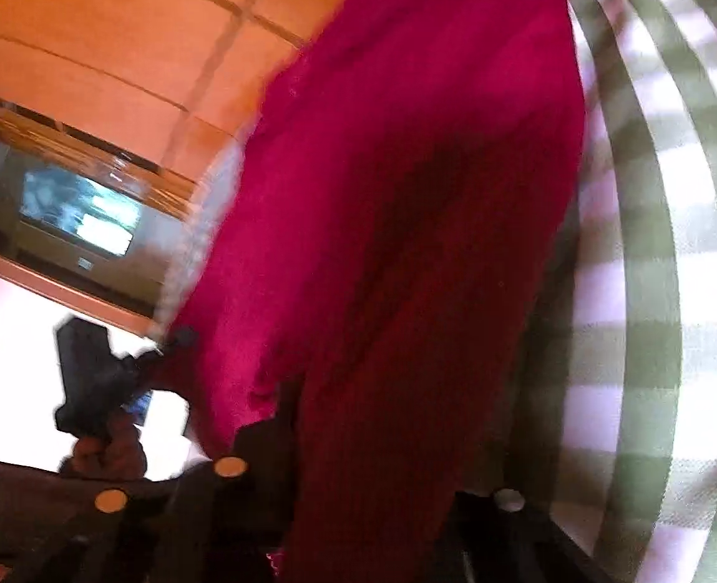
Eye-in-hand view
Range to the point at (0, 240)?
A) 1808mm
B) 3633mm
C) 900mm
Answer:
A)
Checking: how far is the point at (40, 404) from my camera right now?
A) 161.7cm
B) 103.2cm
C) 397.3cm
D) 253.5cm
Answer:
A)
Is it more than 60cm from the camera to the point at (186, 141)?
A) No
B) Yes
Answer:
B)
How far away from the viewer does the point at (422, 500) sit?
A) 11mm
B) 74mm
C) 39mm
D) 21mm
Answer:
B)
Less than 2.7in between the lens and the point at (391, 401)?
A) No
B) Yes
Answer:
A)
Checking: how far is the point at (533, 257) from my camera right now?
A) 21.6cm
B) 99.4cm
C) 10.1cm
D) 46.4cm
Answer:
C)
